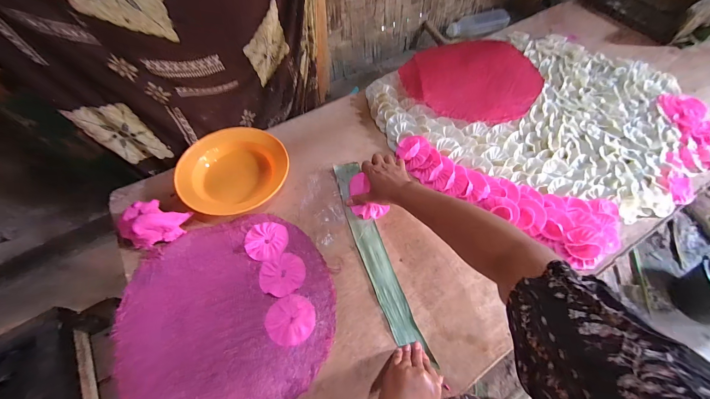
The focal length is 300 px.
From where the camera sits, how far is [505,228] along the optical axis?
1.192ft

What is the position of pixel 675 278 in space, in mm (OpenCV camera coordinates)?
(1524, 374, 1422)

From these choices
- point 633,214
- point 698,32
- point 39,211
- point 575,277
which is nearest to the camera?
point 575,277

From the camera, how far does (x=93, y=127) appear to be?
511 millimetres

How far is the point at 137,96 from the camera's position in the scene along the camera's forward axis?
1.769 ft

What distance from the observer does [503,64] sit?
780 millimetres

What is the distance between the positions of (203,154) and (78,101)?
20.2cm

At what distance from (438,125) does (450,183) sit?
0.482ft

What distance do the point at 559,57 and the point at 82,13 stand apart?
3.386 feet

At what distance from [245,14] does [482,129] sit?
53.0cm

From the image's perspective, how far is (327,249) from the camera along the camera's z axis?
0.554 meters

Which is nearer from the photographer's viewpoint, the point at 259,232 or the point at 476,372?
the point at 476,372

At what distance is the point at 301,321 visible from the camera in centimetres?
49.0

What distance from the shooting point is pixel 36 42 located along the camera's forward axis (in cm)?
40.9

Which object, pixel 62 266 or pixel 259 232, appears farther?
pixel 62 266

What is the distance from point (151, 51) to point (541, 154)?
0.766m

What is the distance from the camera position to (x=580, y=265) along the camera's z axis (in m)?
0.551

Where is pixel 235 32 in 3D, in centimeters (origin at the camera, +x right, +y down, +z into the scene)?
(-21.4, -29.9, 53.5)

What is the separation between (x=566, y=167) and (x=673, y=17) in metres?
0.632

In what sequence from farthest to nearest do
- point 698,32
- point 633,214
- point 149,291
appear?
point 698,32
point 633,214
point 149,291

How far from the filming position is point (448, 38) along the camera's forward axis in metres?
1.038

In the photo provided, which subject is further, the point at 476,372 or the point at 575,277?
the point at 476,372

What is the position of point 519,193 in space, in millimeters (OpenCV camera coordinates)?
(327, -11, 594)
